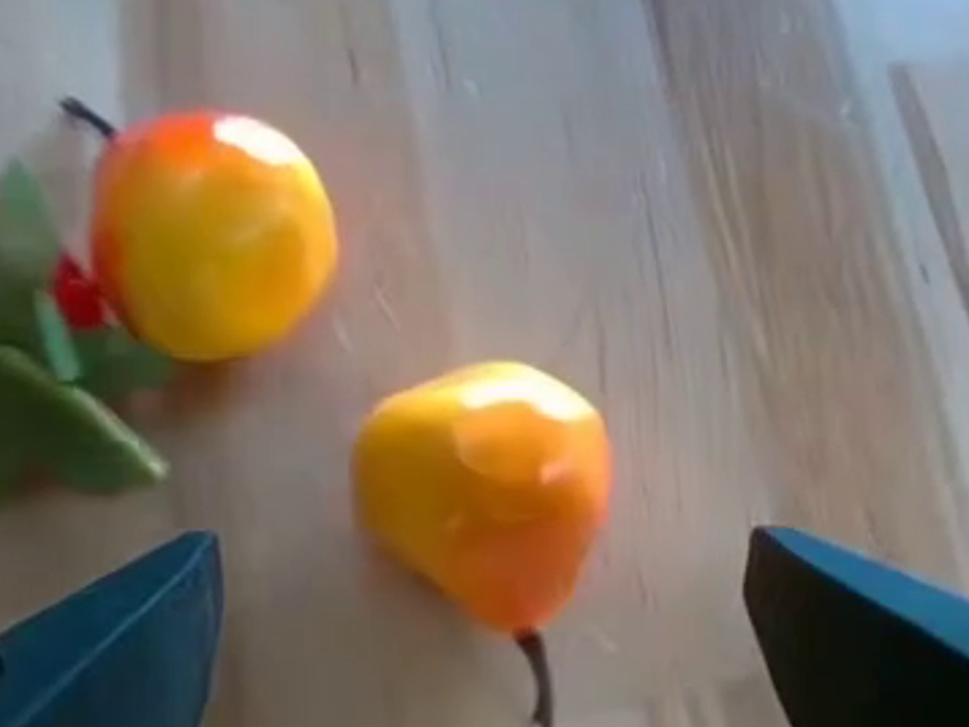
1. If the screen darkens row by row starting at the bottom, which of the orange pear-shaped fruit seen at (480, 488) or the round orange-yellow fruit seen at (210, 230) goes dark first?
A) the orange pear-shaped fruit
B) the round orange-yellow fruit
A
2. Would moving the orange pear-shaped fruit seen at (480, 488) a bit to the right, as the camera sees it, bring it sideways closer to the round orange-yellow fruit seen at (210, 230)?
A) no
B) yes
A
3. If the round orange-yellow fruit seen at (210, 230) were knocked directly away from the orange pear-shaped fruit seen at (480, 488), would it slide toward the left or right edge of the picture?
A) right
B) left
B
